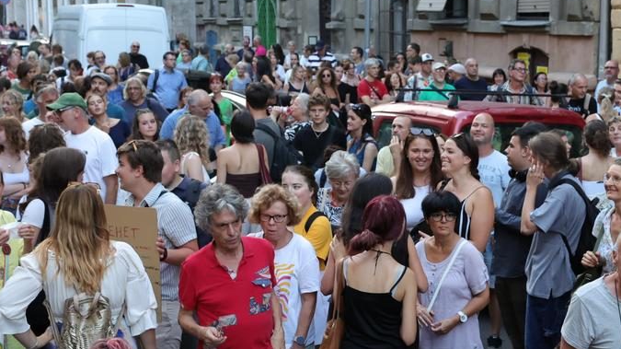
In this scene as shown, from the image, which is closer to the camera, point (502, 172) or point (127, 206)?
point (127, 206)

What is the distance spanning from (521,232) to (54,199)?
2989 millimetres

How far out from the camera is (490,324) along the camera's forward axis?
334 inches

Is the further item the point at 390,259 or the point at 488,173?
the point at 488,173

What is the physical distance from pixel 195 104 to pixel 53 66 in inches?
418

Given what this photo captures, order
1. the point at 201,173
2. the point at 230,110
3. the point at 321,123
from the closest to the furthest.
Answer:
the point at 201,173
the point at 321,123
the point at 230,110

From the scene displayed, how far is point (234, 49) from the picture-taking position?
23767 mm

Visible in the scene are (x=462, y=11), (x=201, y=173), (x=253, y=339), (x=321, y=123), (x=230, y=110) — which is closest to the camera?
(x=253, y=339)

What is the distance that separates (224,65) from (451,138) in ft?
47.2

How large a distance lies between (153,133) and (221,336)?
4339mm

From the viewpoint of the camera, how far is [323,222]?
645 cm

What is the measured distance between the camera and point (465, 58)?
63.4 feet

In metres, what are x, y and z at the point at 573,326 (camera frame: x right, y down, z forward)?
(1.12, 0.65, 4.37)

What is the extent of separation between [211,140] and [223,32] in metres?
22.3

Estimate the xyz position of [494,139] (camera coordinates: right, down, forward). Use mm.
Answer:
(1594, -302, 8931)

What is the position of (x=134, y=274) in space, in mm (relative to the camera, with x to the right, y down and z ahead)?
(-808, 462, 4906)

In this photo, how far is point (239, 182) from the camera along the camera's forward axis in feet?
26.6

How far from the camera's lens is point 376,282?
5.12 meters

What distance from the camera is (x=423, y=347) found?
558 cm

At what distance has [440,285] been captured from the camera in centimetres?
551

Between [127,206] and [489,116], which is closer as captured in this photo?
[127,206]

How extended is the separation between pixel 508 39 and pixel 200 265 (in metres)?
13.6

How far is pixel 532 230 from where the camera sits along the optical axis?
659 cm
